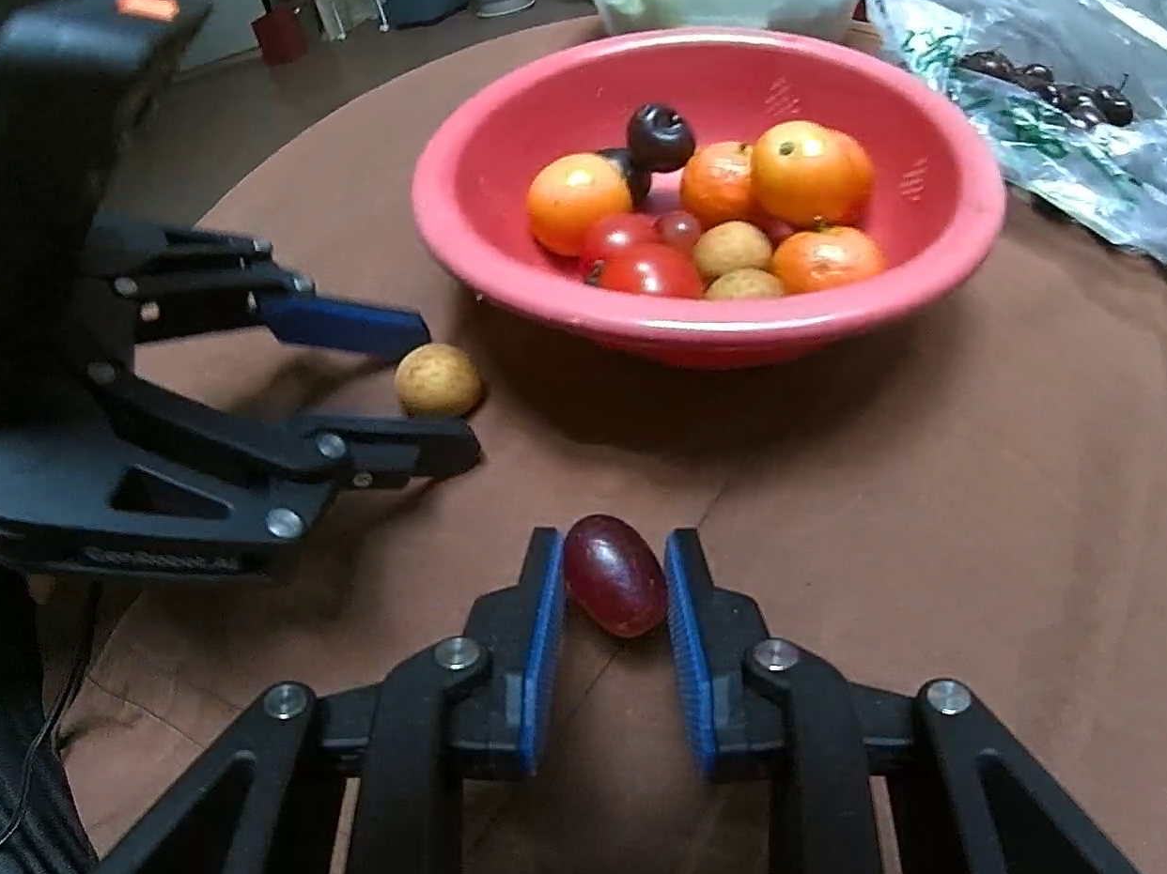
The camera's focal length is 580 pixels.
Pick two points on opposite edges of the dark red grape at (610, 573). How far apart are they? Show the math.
Actual span ≈ 2.8 cm
Endpoints: (583, 518), (642, 636)
Span in pixels = √((642 - 583)² + (636 - 518)²) = 132 px
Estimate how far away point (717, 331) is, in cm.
11.4
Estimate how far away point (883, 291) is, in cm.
11.5
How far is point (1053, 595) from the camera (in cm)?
11.9
